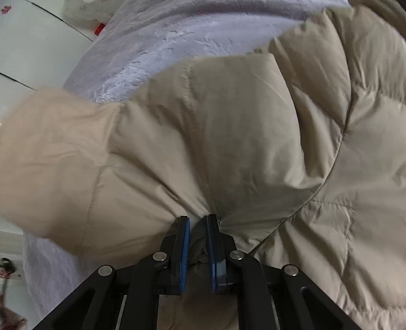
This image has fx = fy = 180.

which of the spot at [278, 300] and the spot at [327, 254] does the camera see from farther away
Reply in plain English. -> Seen from the camera, of the spot at [278, 300] and the spot at [327, 254] the further one is the spot at [327, 254].
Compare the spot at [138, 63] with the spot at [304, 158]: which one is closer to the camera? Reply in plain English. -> Between the spot at [138, 63] and the spot at [304, 158], the lens is nearest to the spot at [304, 158].
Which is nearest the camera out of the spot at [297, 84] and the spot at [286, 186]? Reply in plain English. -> Comparing the spot at [297, 84] with the spot at [286, 186], the nearer to the camera is the spot at [286, 186].
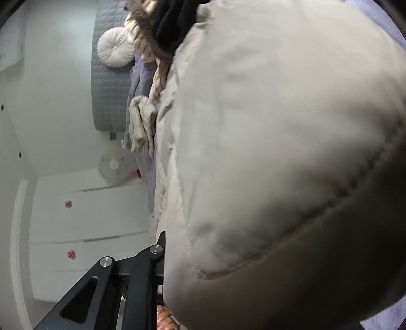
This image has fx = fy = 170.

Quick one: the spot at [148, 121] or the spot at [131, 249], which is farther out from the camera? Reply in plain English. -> Between the spot at [131, 249] and the spot at [148, 121], the object deeper in the scene is the spot at [131, 249].
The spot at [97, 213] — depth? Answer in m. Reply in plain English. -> Seen from the camera, the spot at [97, 213] lies at a depth of 1.694 m.
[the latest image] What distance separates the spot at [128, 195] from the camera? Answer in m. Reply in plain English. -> The spot at [128, 195] is at a depth of 2.019 m.
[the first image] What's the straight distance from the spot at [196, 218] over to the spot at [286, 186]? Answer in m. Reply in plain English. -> Straight-line distance, the spot at [196, 218] to the spot at [286, 186]: 0.063 m.
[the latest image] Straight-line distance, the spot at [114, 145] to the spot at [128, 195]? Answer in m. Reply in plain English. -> distance from the spot at [114, 145] to the spot at [128, 195] is roughly 0.679 m
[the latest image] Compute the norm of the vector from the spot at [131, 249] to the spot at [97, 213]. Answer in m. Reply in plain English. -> The real-world distance between the spot at [131, 249] and the spot at [97, 213] is approximately 0.629 m.
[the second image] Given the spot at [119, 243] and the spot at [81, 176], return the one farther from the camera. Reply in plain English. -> Between the spot at [119, 243] and the spot at [81, 176], the greater distance from the camera belongs to the spot at [81, 176].
